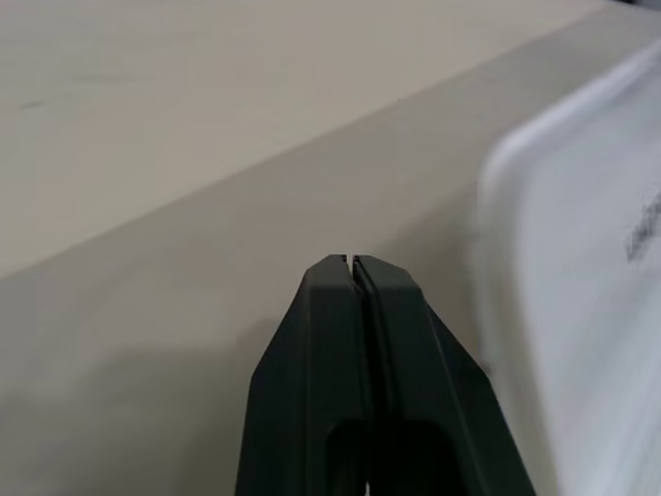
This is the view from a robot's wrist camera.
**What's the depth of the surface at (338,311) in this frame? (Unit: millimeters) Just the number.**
73

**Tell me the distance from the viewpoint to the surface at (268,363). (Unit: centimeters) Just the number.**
6.7

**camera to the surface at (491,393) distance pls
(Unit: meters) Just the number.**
0.065

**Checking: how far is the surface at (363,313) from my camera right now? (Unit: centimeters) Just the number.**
7.5

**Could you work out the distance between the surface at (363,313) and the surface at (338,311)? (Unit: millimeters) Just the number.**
4

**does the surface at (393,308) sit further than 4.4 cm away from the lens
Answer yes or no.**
yes

